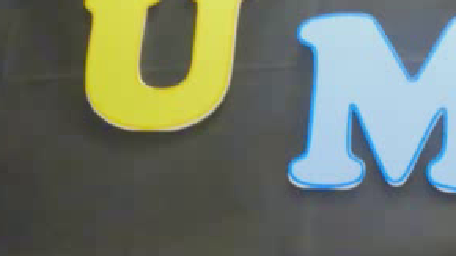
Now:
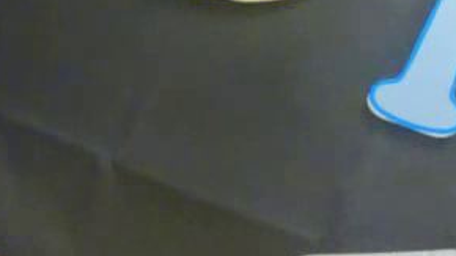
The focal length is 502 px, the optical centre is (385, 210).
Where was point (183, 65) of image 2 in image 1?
[145, 190]
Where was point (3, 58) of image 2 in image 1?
[16, 219]
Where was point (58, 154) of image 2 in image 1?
out of view
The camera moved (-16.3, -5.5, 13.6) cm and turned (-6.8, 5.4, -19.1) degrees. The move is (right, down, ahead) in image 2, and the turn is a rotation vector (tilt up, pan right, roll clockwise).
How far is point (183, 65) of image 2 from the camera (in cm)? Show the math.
Match in image 1: (145, 190)
Lens distortion: too large to triangulate
Depth by eye ≈ 57.8 cm
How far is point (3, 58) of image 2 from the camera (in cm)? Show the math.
Match in image 1: (16, 219)
Lens distortion: too large to triangulate
Depth by eye ≈ 55.3 cm
